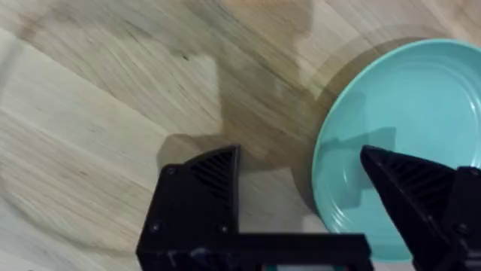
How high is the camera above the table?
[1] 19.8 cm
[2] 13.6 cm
[1]
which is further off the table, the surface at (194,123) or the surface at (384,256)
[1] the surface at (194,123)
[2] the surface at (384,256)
[2]
